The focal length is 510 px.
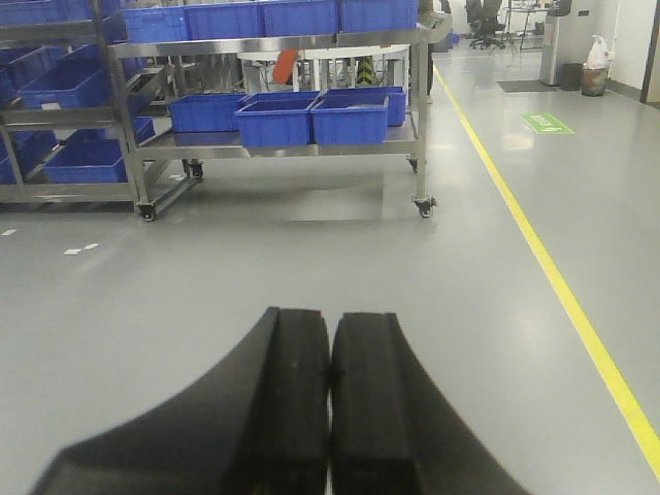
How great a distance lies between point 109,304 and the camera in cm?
194.4

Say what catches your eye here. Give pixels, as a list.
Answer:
- rack [422, 124]

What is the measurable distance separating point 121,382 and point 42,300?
70.7 cm

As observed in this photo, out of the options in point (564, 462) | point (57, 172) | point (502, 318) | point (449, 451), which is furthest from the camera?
point (57, 172)

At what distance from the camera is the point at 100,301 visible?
1.970m

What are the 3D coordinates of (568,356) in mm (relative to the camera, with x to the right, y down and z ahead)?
(750, 388, 1518)

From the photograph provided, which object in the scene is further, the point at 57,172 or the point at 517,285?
the point at 57,172

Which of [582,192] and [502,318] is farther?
[582,192]

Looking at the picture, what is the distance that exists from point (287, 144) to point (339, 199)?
55.1cm

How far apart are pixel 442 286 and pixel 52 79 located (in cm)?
212.9

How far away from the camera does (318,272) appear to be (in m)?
2.055

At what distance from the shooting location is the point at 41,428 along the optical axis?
1390mm

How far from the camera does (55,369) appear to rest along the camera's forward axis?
160.8 centimetres

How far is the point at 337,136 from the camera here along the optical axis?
7.548ft

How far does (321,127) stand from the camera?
81.42 inches

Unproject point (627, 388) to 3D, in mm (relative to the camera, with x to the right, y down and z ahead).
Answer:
(857, 448, 1404)

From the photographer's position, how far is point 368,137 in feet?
7.593

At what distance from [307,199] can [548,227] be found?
1.220m
